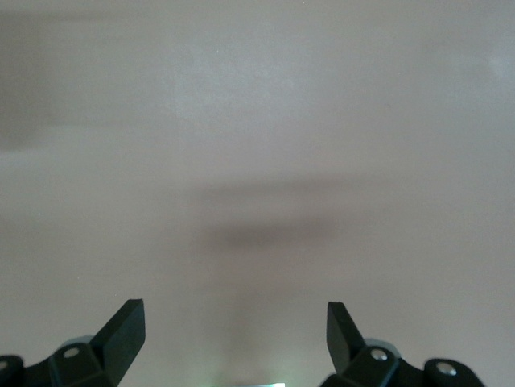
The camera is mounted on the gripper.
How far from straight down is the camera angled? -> about 12 degrees
